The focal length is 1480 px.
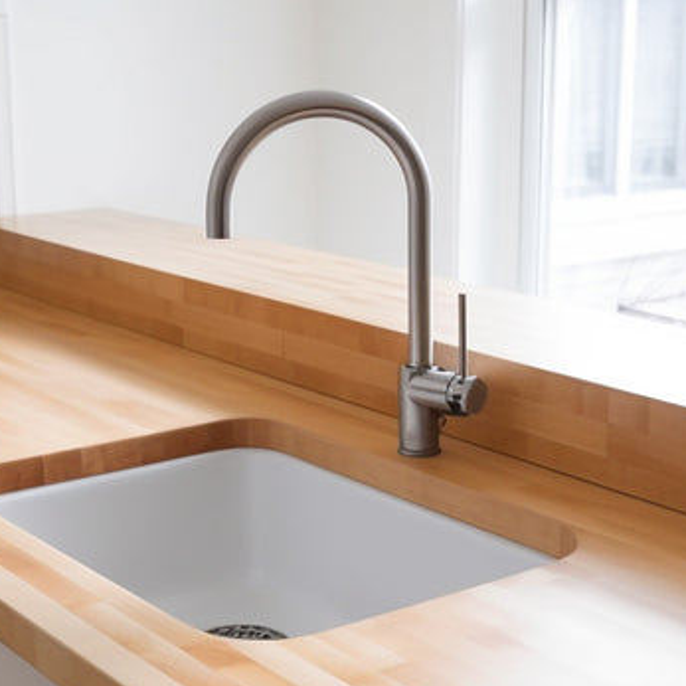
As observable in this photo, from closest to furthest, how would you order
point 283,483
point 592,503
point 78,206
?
point 592,503 → point 283,483 → point 78,206

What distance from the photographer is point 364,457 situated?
5.28ft

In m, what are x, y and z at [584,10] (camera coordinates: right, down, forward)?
(0.54, -0.74, 3.33)

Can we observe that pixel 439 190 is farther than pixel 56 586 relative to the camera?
Yes

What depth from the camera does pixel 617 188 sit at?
3326 mm

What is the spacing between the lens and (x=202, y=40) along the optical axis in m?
3.38

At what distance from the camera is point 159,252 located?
240 cm

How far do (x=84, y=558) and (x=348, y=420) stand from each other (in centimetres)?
35

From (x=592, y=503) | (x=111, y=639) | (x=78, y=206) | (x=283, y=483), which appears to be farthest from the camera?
(x=78, y=206)

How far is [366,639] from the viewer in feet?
3.83

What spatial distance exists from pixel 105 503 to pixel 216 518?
0.50 ft

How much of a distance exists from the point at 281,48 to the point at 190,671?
8.68 feet

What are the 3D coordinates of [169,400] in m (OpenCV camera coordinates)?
(-0.22, 0.07, 1.86)

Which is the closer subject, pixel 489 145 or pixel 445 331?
pixel 445 331

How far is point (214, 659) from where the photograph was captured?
1112 millimetres

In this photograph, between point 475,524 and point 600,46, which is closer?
point 475,524

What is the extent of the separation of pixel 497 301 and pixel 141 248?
72 cm

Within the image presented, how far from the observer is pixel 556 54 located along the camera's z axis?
3389mm

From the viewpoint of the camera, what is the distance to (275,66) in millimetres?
3549

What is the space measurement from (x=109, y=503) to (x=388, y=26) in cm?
201

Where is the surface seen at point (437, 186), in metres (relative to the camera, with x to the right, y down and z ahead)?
(0.22, -0.36, 3.46)

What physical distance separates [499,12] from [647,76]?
376mm

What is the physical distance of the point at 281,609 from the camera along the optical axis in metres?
1.74
